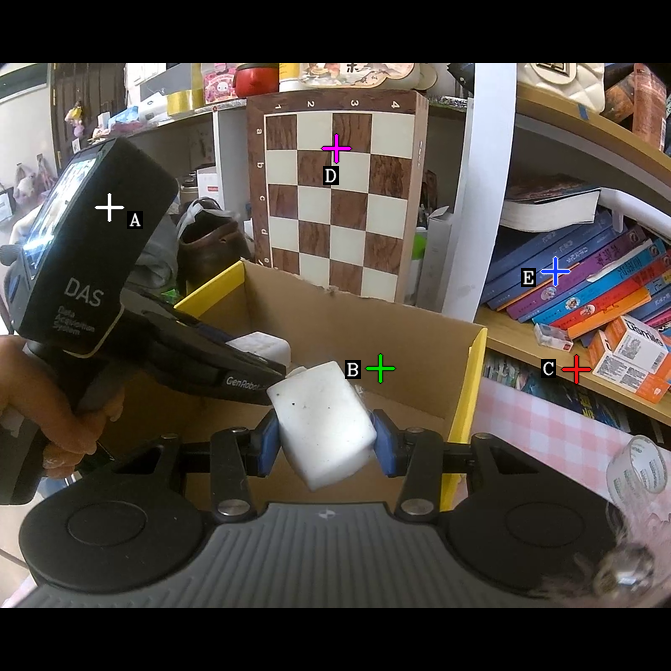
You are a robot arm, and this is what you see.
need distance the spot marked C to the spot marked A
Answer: 456 mm
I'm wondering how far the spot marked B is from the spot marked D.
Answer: 200 mm
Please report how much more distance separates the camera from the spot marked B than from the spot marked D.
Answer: 96 mm
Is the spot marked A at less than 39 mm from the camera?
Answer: No
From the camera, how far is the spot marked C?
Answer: 302 mm
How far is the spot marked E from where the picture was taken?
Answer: 313 mm
